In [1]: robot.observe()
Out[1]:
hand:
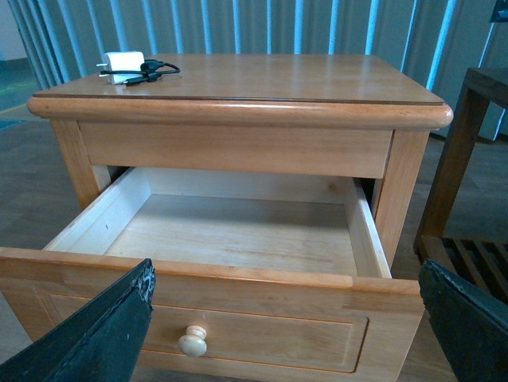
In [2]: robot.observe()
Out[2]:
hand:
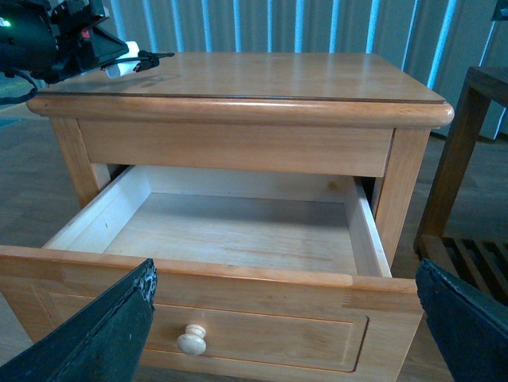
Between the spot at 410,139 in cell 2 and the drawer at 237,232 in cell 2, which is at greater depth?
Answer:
drawer at 237,232 in cell 2
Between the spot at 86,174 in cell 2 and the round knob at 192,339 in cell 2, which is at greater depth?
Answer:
spot at 86,174 in cell 2
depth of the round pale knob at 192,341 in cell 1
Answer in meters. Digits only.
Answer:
0.263
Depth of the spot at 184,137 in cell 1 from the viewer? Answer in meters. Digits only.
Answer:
0.374
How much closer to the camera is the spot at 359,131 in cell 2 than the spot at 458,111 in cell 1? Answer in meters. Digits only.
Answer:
0.308
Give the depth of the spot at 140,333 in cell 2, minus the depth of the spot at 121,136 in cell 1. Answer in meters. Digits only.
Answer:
-0.298
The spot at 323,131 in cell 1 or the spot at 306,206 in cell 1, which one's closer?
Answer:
spot at 323,131 in cell 1
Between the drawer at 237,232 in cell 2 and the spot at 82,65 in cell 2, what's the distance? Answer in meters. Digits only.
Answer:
0.279
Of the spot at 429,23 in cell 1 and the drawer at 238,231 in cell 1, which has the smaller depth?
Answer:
drawer at 238,231 in cell 1
